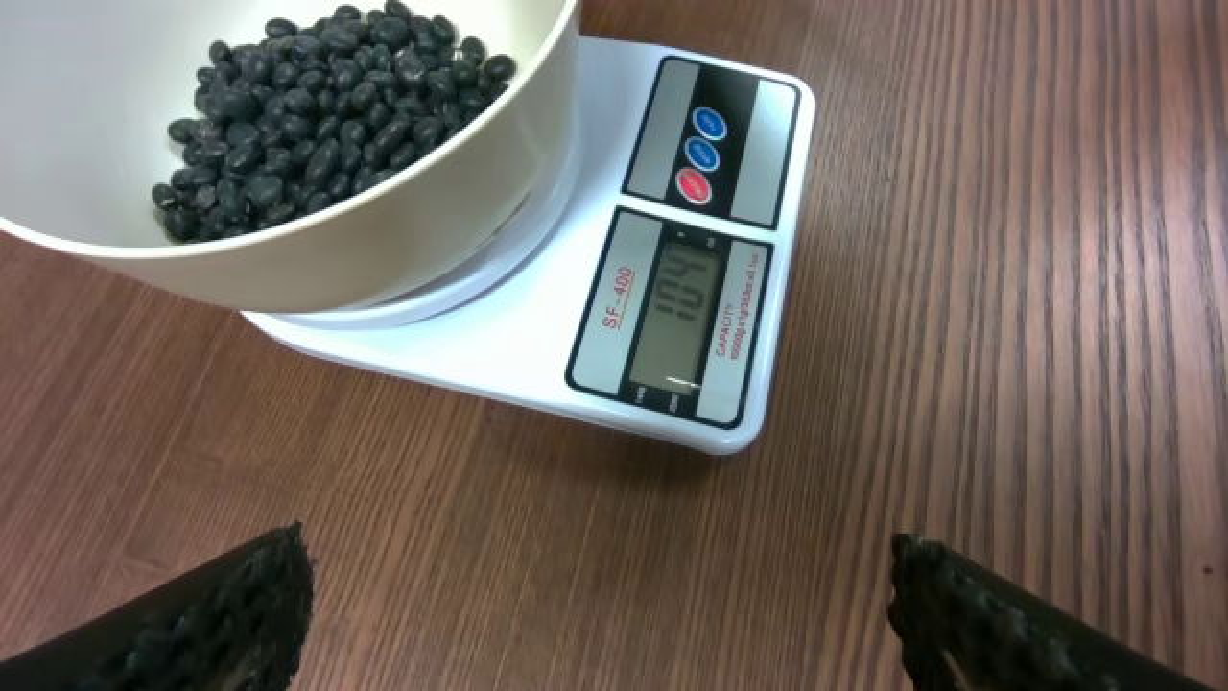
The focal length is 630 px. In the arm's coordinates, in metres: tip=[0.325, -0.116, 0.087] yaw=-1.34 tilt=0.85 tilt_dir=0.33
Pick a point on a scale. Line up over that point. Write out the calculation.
Scale: pixel (603, 319)
Where the gripper would land: (649, 586)
Offset right in the picture ≈ -0.012 m
Offset up in the picture ≈ 0.080 m
Picture right, in the arm's axes = (cos(yaw), sin(yaw)) = (cos(-1.34), sin(-1.34)) = (0.229, -0.973)
Picture up, in the arm's axes = (-sin(yaw), cos(yaw)) = (0.973, 0.229)
Move = offset right · picture right + offset up · picture up = -0.012 · (0.229, -0.973) + 0.080 · (0.973, 0.229) = (0.075, 0.030) m
Target = tip + move = (0.325, -0.116) + (0.075, 0.030) = (0.400, -0.086) m
Distance to move = √(0.075² + 0.030²) = 0.081 m
Lined up before moving (within 0.02 m)? 0.081 ≥ 0.02, so no
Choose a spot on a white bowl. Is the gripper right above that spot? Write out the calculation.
White bowl: pixel (100, 64)
Where the gripper would land: (649, 586)
Offset right in the picture ≈ -0.163 m
Offset up in the picture ≈ 0.148 m
Picture right, in the arm's axes = (cos(yaw), sin(yaw)) = (cos(-1.34), sin(-1.34)) = (0.229, -0.973)
Picture up, in the arm's axes = (-sin(yaw), cos(yaw)) = (0.973, 0.229)
Move = offset right · picture right + offset up · picture up = -0.163 · (0.229, -0.973) + 0.148 · (0.973, 0.229) = (0.107, 0.192) m
Target = tip + move = (0.325, -0.116) + (0.107, 0.192) = (0.432, 0.076) m
Distance to move = √(0.107² + 0.192²) = 0.220 m
Lined up (within 0.02 m)? 0.220 ≥ 0.02, so no
